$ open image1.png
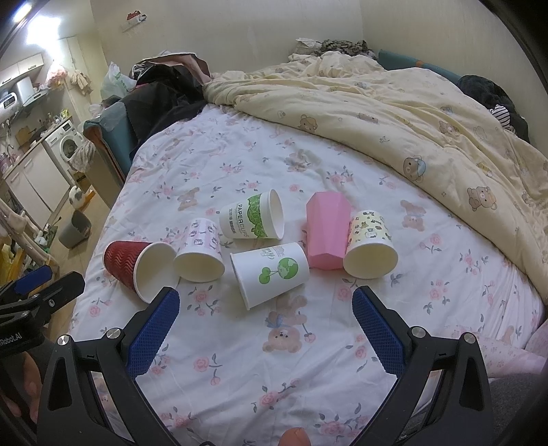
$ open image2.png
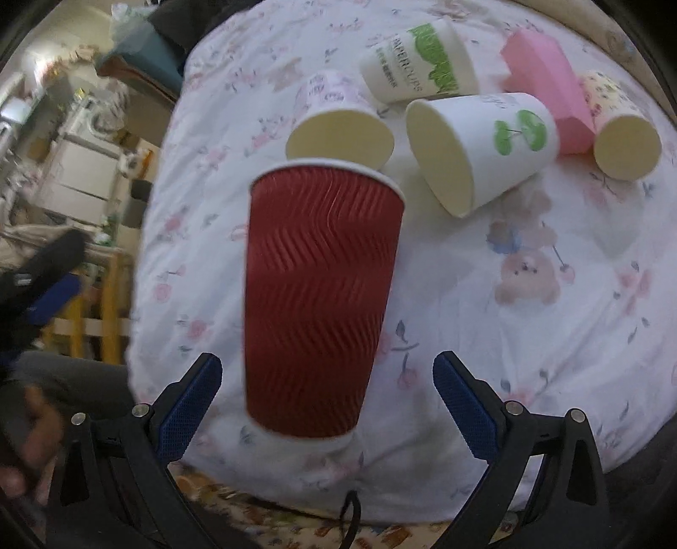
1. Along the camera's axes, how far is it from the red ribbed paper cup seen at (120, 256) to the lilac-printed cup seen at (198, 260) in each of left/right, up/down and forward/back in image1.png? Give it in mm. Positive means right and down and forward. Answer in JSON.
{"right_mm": 118, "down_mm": 2, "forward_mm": 14}
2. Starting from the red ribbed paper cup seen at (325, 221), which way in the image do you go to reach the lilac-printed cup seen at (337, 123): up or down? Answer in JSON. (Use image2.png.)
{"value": "up"}
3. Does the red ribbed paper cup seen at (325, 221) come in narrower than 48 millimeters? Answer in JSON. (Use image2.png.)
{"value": false}
